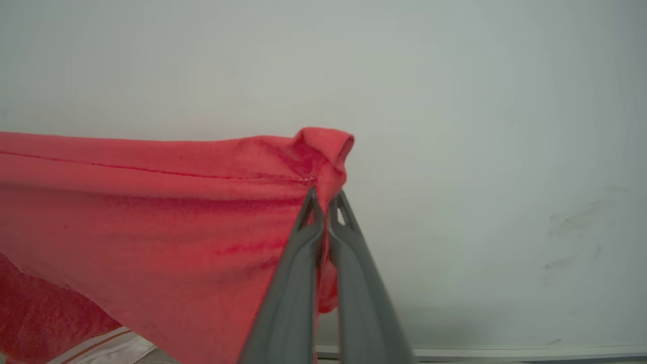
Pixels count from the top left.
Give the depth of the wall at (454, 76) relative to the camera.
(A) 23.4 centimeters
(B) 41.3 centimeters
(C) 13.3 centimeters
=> (A)
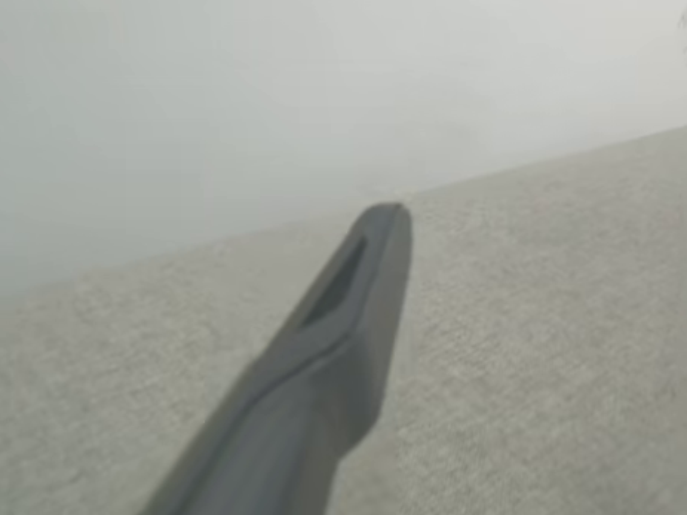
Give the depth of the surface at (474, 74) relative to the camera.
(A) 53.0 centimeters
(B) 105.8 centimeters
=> (A)
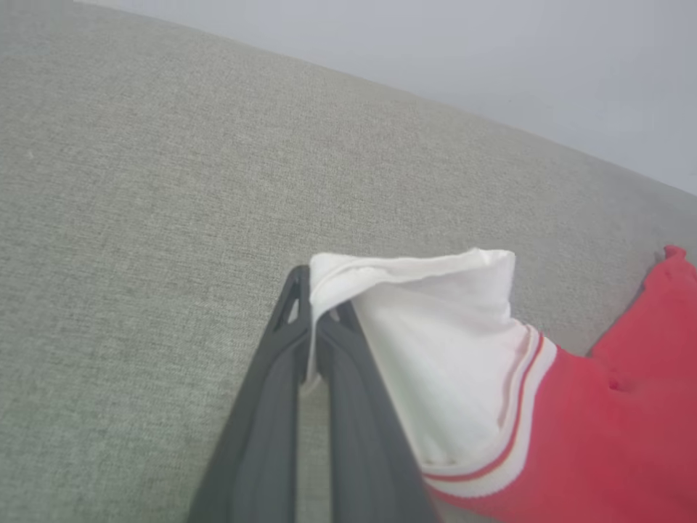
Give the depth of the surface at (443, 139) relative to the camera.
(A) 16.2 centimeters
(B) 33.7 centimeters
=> (B)
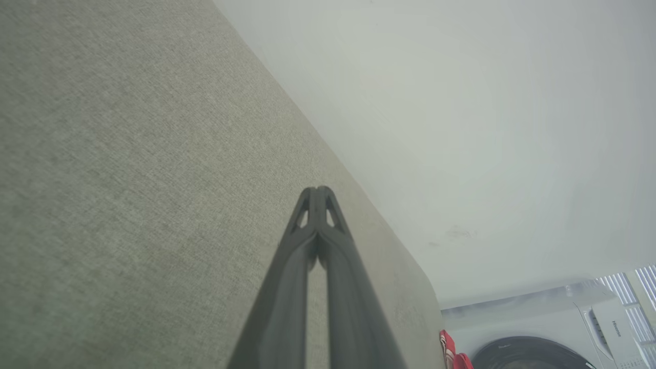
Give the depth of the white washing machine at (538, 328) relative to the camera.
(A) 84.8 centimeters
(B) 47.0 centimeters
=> (A)
